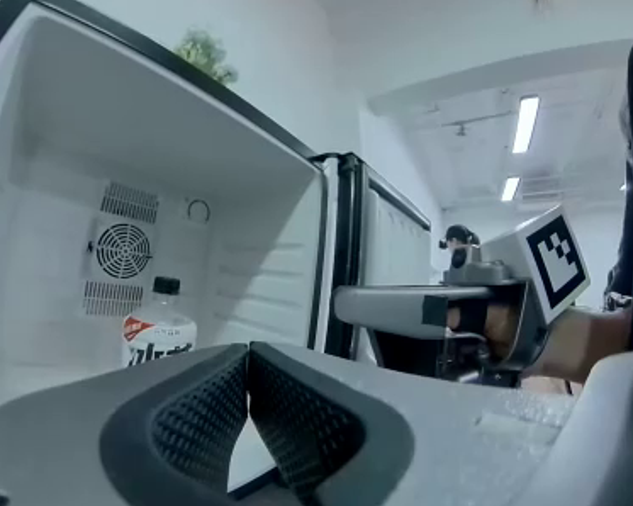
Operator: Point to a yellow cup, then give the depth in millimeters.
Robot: no yellow cup visible
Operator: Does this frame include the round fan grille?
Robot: yes
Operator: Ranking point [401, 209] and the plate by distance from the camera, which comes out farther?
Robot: plate not visible
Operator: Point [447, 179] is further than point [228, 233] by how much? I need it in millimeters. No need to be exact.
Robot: 4125 mm
